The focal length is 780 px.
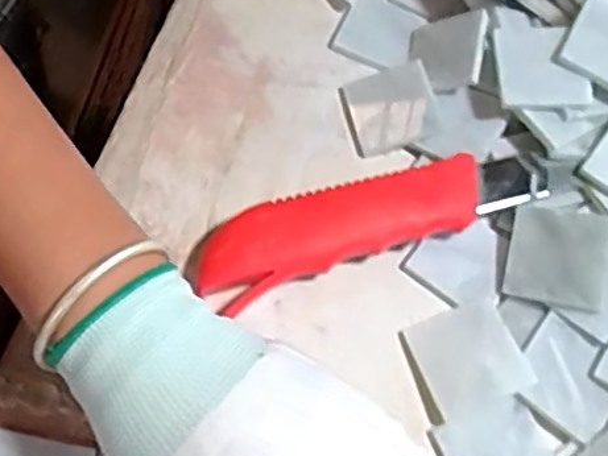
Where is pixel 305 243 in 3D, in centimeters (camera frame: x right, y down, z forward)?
(0.0, 0.6, 37.8)

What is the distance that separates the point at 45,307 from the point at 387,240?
0.173m

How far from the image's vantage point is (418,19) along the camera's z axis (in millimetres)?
476

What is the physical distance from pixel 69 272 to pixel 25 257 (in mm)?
19

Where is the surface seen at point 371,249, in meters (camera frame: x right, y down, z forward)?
(0.034, 0.010, 0.396)

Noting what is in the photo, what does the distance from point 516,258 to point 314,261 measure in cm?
10.5

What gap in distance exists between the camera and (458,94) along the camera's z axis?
0.440 meters

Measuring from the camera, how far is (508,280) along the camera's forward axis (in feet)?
1.324

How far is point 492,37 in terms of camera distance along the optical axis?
42.9 cm

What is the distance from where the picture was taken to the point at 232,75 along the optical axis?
45.2 cm

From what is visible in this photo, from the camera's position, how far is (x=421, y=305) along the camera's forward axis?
1.325ft

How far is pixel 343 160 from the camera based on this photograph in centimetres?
43.2

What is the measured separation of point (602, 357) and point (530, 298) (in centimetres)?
4.2

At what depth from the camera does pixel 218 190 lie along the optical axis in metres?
0.413

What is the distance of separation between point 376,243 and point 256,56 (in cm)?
14.2

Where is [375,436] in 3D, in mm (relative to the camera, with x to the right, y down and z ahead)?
(26, 76, 296)

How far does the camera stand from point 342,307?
0.398 metres

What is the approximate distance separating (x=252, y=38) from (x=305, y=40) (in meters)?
0.032
